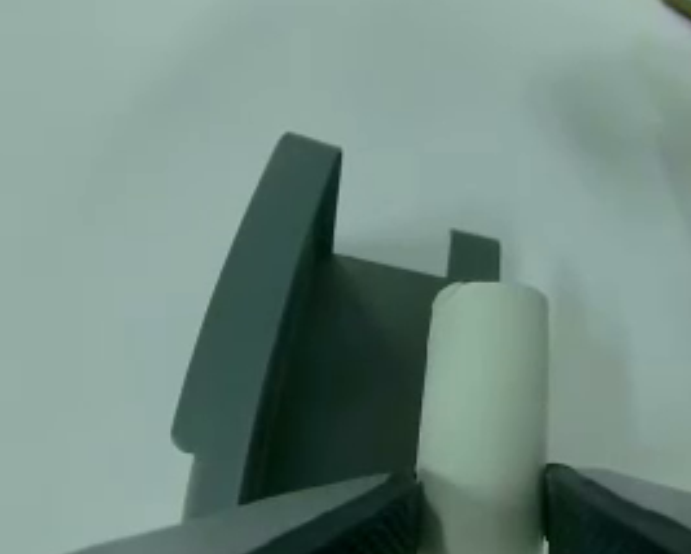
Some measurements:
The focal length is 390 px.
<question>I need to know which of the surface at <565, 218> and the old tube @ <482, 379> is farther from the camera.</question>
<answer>The surface at <565, 218></answer>
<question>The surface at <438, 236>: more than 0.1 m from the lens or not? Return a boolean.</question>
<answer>True</answer>
